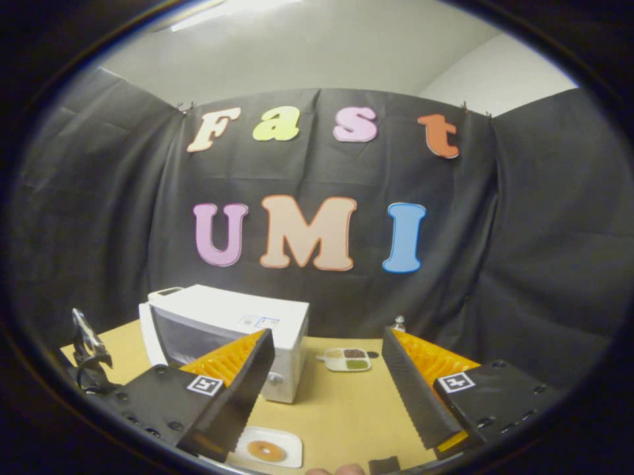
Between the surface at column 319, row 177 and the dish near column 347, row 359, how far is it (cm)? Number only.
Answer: 79.4
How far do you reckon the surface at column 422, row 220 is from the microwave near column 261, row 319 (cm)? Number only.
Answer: 73.2
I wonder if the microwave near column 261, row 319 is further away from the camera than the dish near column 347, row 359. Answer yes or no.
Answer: no
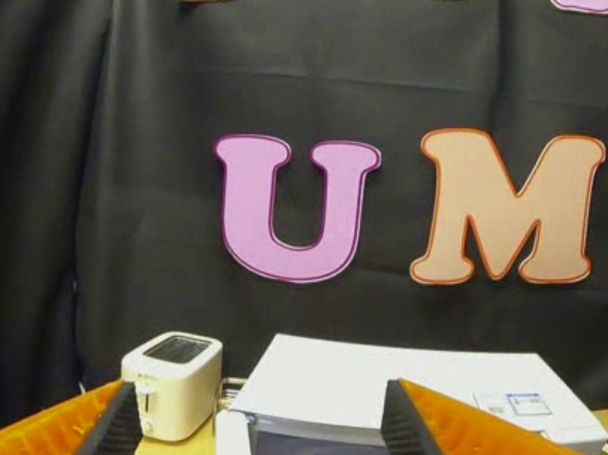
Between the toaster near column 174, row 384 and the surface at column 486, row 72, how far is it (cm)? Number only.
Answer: 77.9
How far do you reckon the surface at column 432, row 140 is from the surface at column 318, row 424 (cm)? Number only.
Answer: 55.3
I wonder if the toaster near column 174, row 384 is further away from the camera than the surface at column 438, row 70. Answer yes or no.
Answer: no
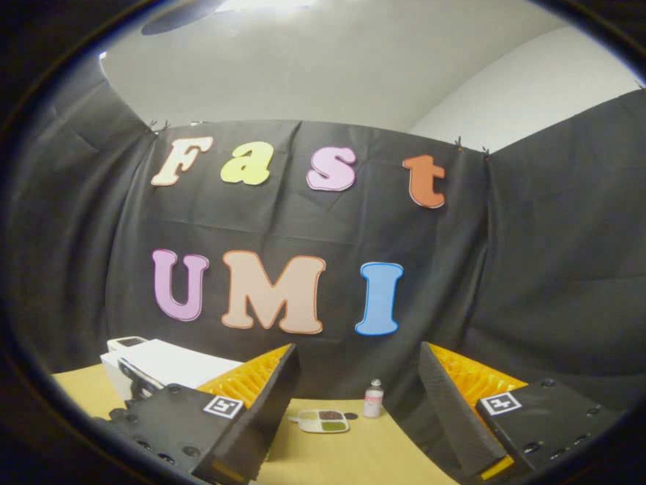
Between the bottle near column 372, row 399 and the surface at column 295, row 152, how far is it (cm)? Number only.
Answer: 111.9
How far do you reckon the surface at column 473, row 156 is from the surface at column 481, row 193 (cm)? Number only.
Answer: 25.4
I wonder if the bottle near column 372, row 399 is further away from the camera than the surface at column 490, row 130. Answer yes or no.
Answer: no
